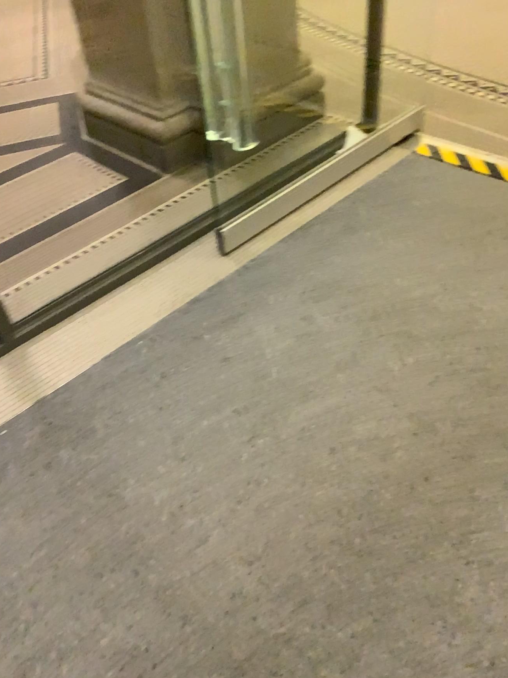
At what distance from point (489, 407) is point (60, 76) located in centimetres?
357

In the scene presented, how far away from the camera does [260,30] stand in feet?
14.1

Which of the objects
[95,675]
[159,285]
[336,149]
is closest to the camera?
[95,675]

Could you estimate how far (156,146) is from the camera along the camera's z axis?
2.80 metres

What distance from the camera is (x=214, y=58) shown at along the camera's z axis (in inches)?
101

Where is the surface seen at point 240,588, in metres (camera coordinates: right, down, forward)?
(-0.03, 0.56, 1.38)

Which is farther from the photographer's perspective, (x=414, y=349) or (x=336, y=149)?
(x=336, y=149)

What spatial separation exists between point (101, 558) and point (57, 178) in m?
2.00

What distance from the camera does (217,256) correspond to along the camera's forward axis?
7.66 feet

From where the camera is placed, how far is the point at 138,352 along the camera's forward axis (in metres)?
1.98

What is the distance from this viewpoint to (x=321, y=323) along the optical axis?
202cm

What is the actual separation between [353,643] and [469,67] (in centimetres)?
333

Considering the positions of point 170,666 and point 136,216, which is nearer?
point 170,666

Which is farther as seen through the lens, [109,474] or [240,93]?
[240,93]

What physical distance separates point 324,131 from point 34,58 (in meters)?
2.50

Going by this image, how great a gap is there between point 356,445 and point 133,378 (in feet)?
2.34

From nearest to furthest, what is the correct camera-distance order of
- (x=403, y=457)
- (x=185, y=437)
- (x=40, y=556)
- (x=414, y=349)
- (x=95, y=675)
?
(x=95, y=675)
(x=40, y=556)
(x=403, y=457)
(x=185, y=437)
(x=414, y=349)

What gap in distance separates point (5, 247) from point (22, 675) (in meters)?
1.69

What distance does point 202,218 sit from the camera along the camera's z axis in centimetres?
255

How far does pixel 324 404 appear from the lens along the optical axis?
1.76 meters

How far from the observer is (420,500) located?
4.94 ft

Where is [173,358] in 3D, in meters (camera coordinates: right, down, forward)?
(-0.26, 0.06, 1.95)

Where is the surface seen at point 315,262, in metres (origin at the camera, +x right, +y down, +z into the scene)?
(0.23, -0.28, 2.27)
